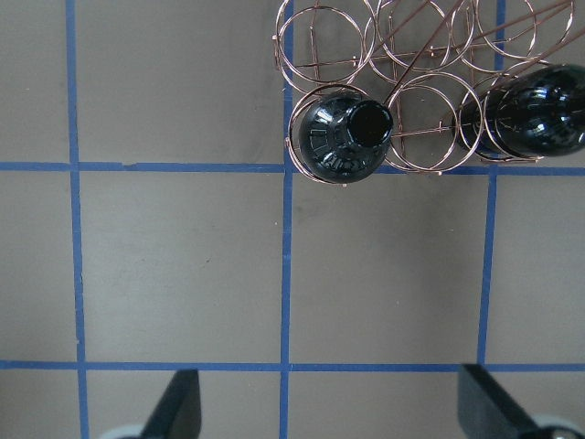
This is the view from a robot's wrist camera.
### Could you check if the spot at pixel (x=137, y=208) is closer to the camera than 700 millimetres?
yes

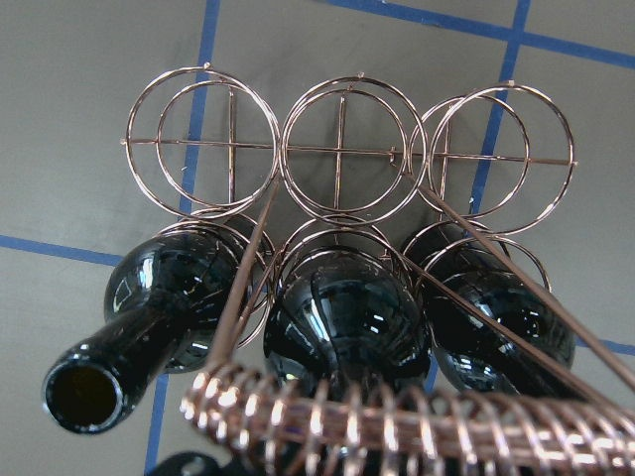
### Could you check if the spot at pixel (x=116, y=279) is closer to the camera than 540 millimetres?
yes

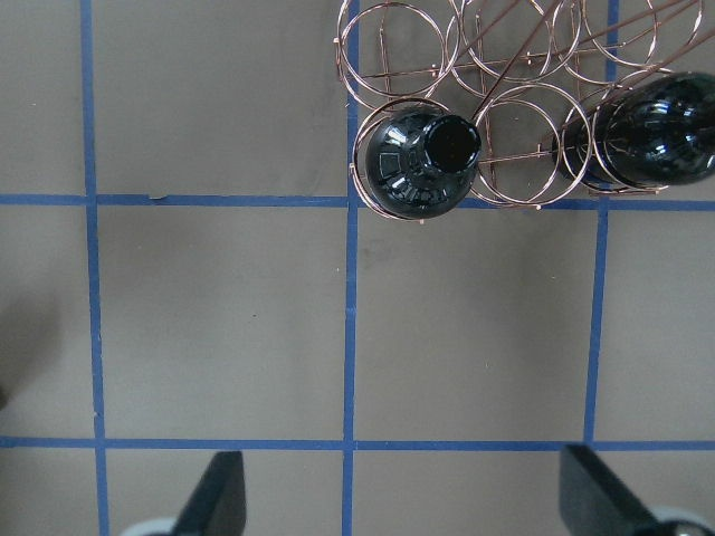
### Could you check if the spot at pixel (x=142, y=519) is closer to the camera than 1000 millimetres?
yes

